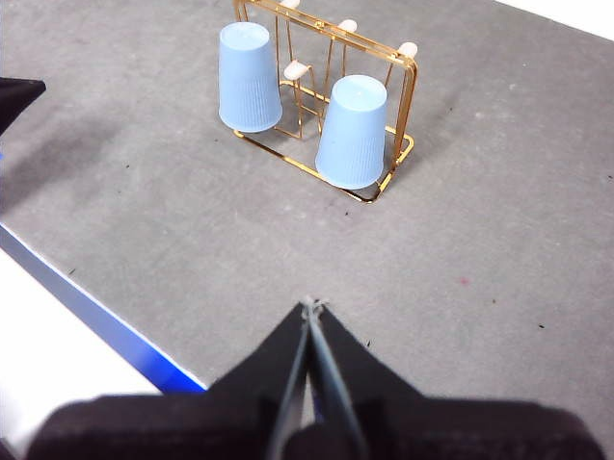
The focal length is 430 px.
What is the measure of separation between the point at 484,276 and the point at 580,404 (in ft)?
0.501

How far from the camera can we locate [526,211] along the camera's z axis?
21.05 inches

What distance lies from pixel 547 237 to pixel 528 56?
1.082 ft

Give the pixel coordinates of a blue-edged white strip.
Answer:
[94,311]

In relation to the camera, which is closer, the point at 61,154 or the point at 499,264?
the point at 499,264

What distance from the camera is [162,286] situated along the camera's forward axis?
0.495 metres

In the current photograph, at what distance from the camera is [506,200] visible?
0.543 m

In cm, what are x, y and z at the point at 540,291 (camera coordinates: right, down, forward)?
(25.9, 6.8, 48.1)

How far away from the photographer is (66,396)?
1.432 ft

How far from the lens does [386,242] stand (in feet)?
1.699

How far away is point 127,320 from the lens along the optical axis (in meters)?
0.475

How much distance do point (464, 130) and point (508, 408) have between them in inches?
23.68

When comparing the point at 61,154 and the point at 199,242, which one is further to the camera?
the point at 61,154

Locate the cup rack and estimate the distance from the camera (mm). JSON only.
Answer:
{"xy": [403, 115], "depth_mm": 488}

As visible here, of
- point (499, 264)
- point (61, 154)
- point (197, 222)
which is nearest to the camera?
point (499, 264)

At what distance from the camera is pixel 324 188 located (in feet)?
1.837

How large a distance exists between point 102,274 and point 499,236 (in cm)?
46.6

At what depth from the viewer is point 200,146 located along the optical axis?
59.8 cm

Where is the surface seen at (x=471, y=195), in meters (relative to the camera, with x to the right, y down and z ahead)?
(0.209, -0.043, 0.549)
